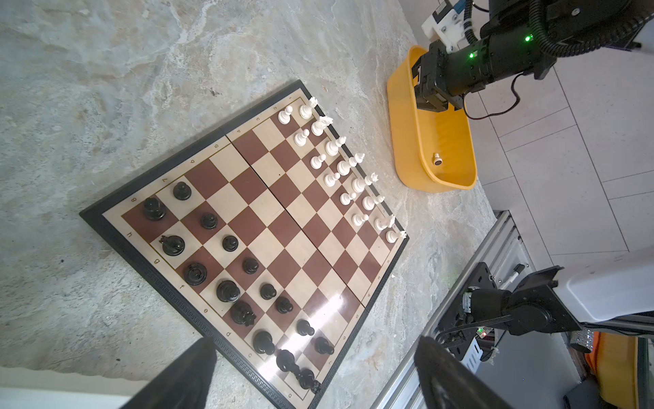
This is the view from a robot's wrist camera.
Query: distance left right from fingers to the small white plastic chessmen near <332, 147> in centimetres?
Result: right 2.7 cm
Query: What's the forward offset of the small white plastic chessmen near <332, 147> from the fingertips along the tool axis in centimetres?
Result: 27.0 cm
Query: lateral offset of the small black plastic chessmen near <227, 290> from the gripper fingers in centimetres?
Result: left 8.4 cm
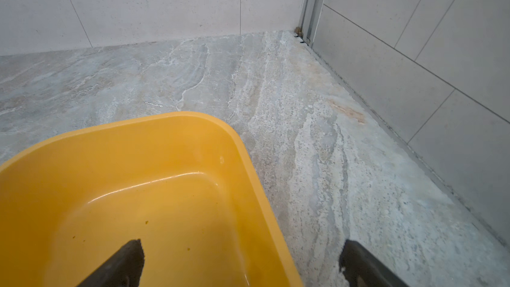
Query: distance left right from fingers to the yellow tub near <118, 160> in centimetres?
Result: left 10.2 cm
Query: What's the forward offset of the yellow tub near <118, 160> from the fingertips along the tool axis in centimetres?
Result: 8.7 cm
